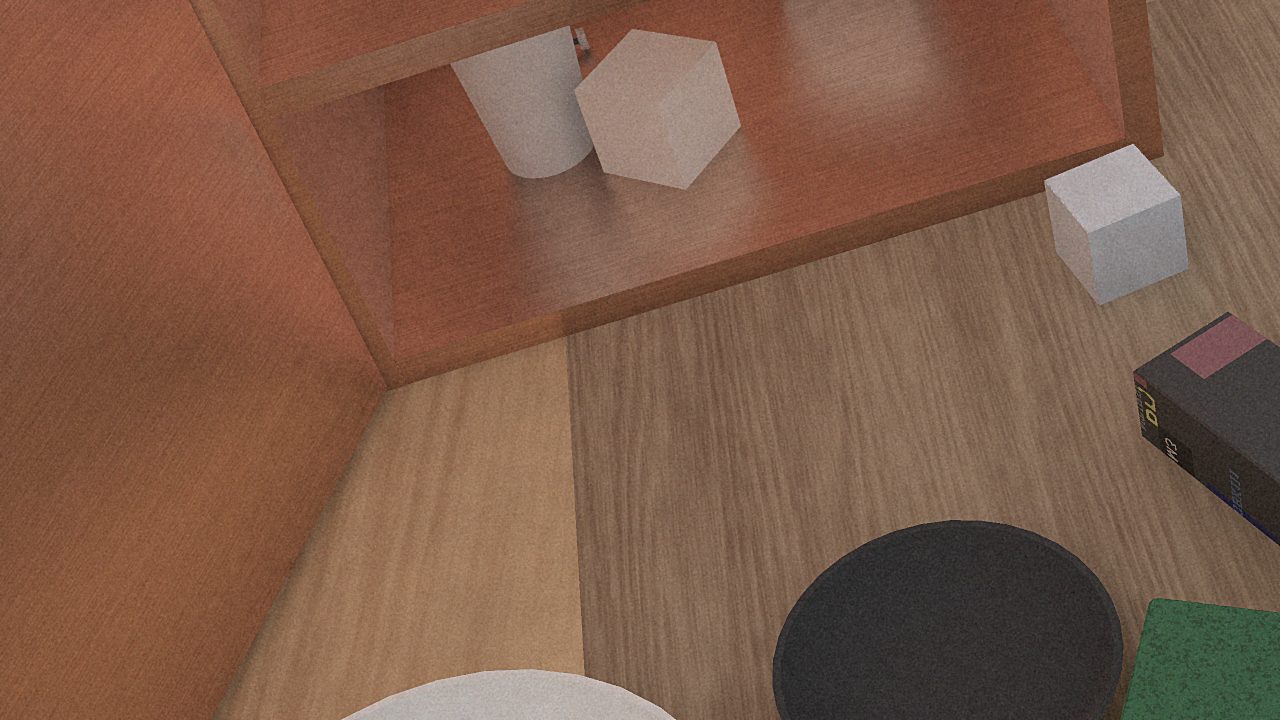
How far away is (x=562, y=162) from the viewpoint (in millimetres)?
922

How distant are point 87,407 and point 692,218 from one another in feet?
1.01

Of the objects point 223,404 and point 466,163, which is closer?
point 223,404

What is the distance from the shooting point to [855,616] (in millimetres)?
681

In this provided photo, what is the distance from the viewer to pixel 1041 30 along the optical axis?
0.90 meters

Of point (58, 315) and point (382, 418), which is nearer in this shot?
point (58, 315)

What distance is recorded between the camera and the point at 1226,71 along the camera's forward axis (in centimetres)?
86.5

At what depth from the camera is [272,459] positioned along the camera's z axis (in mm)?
780

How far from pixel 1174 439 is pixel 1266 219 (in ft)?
0.47

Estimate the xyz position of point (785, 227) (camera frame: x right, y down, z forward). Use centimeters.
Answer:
(6.6, -6.0, 84.7)

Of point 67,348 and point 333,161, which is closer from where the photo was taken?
point 67,348

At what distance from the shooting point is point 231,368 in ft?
2.47

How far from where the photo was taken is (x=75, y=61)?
666mm

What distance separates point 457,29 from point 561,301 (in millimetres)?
152

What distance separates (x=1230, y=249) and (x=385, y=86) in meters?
0.47

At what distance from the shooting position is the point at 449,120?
3.241 ft

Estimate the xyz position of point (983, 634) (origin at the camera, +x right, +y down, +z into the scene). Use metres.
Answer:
(0.122, 0.098, 0.669)
